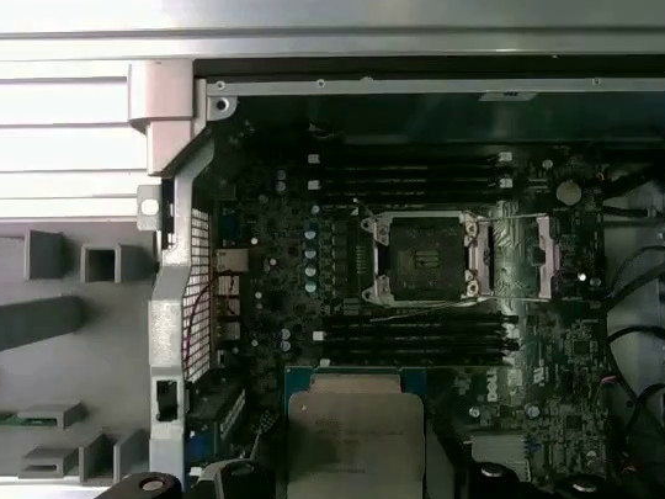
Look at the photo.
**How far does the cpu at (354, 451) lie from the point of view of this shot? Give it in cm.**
around 15.2 centimeters

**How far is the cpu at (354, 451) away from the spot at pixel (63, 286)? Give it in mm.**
around 338 millimeters

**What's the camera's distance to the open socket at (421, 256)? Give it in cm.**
around 38.8 centimeters

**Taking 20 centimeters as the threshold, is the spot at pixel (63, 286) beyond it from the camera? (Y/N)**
Y

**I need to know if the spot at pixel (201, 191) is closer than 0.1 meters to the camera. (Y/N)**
N

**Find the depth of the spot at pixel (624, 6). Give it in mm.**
around 416 millimeters

